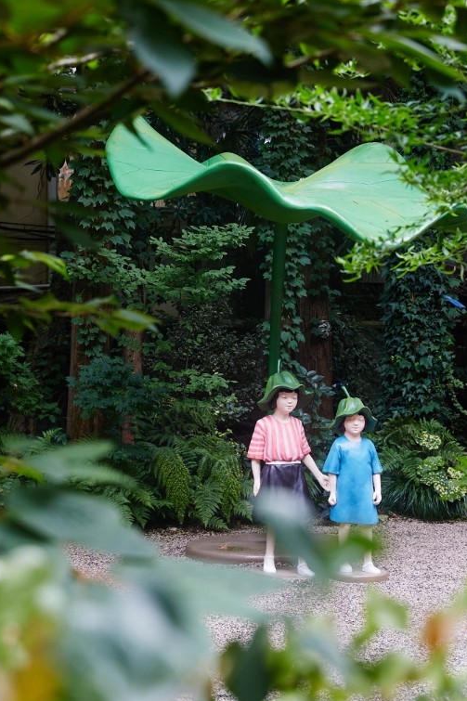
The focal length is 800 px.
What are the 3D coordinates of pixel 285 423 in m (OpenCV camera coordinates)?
(0.39, 0.54, 5.90)

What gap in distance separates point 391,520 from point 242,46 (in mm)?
7738

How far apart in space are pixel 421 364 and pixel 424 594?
4018 millimetres

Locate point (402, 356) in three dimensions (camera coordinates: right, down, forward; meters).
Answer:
(1.89, 0.07, 8.92)

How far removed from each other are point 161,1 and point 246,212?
373 inches

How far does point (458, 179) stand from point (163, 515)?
5981 millimetres

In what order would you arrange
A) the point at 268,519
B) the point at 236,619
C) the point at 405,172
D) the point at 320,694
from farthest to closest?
1. the point at 236,619
2. the point at 320,694
3. the point at 405,172
4. the point at 268,519

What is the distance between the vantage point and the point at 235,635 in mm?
4159

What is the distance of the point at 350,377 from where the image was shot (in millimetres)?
10146

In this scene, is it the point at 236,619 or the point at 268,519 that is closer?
the point at 268,519

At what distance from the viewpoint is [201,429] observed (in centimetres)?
807

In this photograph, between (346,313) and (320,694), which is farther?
(346,313)

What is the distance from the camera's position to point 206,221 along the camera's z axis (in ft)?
32.6

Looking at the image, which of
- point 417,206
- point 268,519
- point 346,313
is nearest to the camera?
point 268,519

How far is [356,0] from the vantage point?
66 centimetres

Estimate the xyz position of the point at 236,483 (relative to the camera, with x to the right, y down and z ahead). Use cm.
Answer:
(3, 120, 721)

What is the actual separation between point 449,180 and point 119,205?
22.9 feet

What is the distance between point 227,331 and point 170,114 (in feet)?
31.4

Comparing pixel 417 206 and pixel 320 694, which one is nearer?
pixel 320 694

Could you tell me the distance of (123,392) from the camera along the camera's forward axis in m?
7.41

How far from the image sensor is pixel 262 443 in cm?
588

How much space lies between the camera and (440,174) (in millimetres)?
1536

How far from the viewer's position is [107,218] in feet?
26.7
